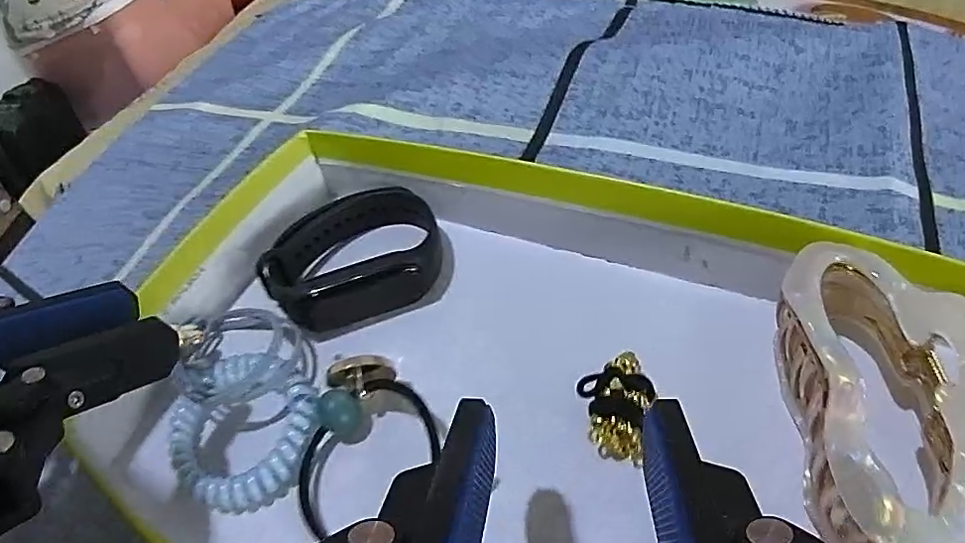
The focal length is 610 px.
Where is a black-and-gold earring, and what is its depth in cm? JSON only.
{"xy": [619, 405], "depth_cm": 15.4}
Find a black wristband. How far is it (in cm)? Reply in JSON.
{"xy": [351, 271], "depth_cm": 18.8}
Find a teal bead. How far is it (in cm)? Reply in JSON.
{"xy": [350, 418], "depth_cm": 16.1}
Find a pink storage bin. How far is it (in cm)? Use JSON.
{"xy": [123, 38], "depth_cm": 96.0}
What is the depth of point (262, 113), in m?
0.304
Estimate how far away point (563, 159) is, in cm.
24.4
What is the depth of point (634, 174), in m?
0.234
